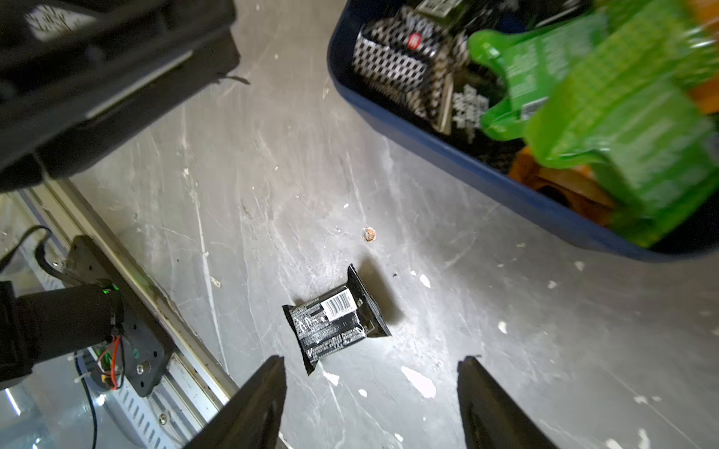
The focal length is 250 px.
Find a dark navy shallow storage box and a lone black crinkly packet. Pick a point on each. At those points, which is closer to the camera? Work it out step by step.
Dark navy shallow storage box: at (447, 153), depth ≈ 12.1 cm
Lone black crinkly packet: at (336, 326), depth ≈ 18.1 cm
Compare the depths: 12.1 < 18.1
Answer: dark navy shallow storage box
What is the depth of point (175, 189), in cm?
26.6
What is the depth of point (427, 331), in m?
0.176
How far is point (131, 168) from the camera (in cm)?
29.2
